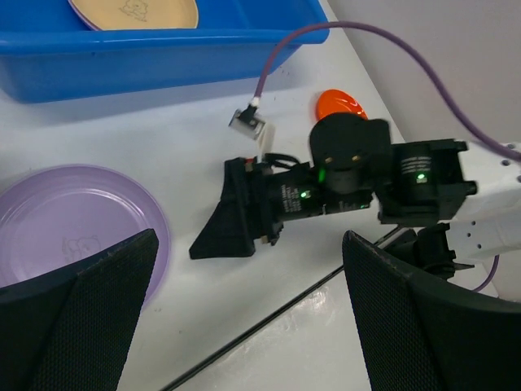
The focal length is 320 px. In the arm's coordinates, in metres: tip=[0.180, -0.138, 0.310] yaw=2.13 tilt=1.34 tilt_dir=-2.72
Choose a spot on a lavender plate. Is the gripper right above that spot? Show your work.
Lavender plate: at (66, 213)
Spot straight below the gripper: (135, 298)
Gap right in the picture: about -0.095 m
Gap up in the picture: about 0.091 m
Picture right, in the arm's axes = (cos(yaw), sin(yaw)) = (cos(2.13), sin(2.13)) = (-0.531, 0.848)
Picture up, in the arm's axes = (-sin(yaw), cos(yaw)) = (-0.848, -0.531)
Move = gap right * picture right + gap up * picture up = -0.095 * (-0.531, 0.848) + 0.091 * (-0.848, -0.531) = (-0.027, -0.129) m
New position = tip + move = (0.180, -0.138) + (-0.027, -0.129) = (0.153, -0.267) m
Length of the move = sqrt((-0.027)^2 + (-0.129)^2) = 0.132 m
Lined up (within 0.02 m)? 0.132 >= 0.02, so no
